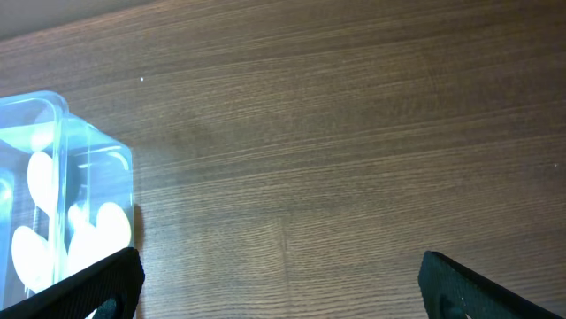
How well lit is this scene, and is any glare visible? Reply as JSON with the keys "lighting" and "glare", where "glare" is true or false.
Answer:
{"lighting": "moderate, dimmer toward the upper right", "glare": true}
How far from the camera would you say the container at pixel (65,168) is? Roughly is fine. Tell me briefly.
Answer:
Around 29 centimetres.
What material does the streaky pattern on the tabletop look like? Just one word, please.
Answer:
Wood
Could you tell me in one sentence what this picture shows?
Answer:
A clear, bluish plastic container holding pale rounded objects sits at the left edge of a mostly empty brown surface, with two dark gripper fingers poking in at the bottom corners.
